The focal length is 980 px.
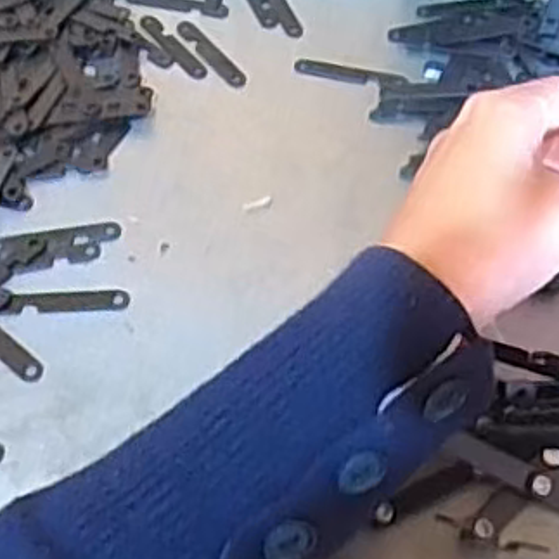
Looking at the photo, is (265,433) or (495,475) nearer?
(265,433)

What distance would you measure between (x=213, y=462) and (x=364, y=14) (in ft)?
0.937

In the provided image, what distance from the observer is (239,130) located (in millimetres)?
424

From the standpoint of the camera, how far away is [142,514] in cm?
25.3

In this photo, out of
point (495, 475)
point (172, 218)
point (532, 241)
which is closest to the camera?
point (532, 241)

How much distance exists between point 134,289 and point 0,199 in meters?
0.073

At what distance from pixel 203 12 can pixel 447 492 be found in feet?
0.878

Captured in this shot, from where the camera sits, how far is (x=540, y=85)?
0.323m

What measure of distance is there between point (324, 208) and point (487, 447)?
0.400 feet

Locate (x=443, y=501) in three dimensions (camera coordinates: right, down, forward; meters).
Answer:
(0.052, 0.070, 0.315)

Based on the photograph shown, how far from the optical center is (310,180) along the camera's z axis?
407mm

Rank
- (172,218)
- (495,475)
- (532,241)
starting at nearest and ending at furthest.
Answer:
(532,241) < (495,475) < (172,218)

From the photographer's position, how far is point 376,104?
0.433 meters

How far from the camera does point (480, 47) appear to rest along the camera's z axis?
0.456 metres

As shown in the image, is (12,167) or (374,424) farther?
(12,167)

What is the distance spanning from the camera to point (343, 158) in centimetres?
41.4

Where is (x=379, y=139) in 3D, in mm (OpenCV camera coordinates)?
(43, -60, 420)

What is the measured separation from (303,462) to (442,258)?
0.068 metres

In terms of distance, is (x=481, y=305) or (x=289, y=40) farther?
(x=289, y=40)

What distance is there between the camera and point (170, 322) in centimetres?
36.1

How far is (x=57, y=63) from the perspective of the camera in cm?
44.0

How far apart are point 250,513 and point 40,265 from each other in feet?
0.529

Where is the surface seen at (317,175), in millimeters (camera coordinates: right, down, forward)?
(16, -43, 408)
